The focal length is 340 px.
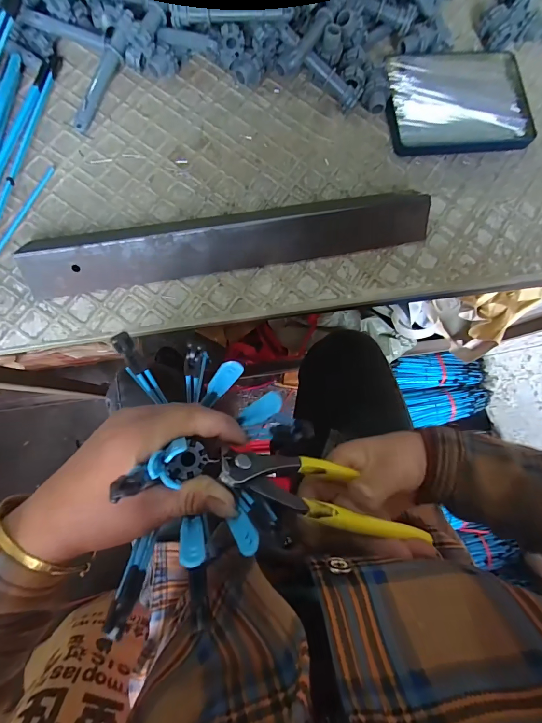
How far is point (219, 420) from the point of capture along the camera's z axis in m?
0.208

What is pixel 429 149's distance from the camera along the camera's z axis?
308mm

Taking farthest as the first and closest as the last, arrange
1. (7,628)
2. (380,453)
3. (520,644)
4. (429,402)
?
1. (429,402)
2. (380,453)
3. (7,628)
4. (520,644)

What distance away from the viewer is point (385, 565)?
19.5cm

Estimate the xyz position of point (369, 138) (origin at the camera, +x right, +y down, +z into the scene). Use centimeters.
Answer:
(8.9, -20.0, 30.8)

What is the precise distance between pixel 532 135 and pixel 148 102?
13.37 inches

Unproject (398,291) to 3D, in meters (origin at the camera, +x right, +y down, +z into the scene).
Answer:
(0.109, -0.060, 0.291)

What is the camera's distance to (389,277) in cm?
29.1

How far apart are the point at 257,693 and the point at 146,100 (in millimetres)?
415

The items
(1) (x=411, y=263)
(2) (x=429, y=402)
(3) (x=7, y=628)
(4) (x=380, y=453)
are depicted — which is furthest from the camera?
(2) (x=429, y=402)

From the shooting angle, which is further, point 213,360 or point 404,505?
point 213,360

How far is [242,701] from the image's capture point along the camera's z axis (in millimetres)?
157

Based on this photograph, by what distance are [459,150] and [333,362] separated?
303 mm

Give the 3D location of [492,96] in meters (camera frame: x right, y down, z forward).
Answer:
(0.208, -0.248, 0.320)

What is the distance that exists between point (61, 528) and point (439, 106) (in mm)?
443

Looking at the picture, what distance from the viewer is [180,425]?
0.647ft

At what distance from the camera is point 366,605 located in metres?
0.177

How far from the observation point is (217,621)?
0.675 feet

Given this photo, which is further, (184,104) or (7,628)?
(184,104)

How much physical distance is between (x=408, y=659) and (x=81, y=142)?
1.343 feet

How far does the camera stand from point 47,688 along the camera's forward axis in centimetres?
52.0

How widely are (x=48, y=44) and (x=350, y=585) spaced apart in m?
0.452

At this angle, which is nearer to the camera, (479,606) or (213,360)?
(479,606)
